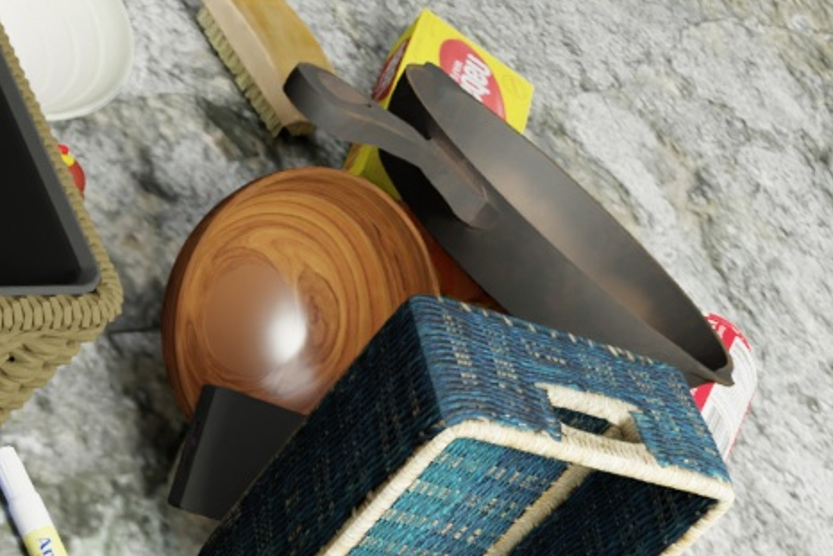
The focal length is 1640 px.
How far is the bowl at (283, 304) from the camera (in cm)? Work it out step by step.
Edges: (165, 290), (439, 290)
True span: about 13.0 cm
Apparent span = 439 - 165 = 274 px
Depth = focal length * true span / apparent span = 1640 * 13.0 / 274 = 77.8 cm
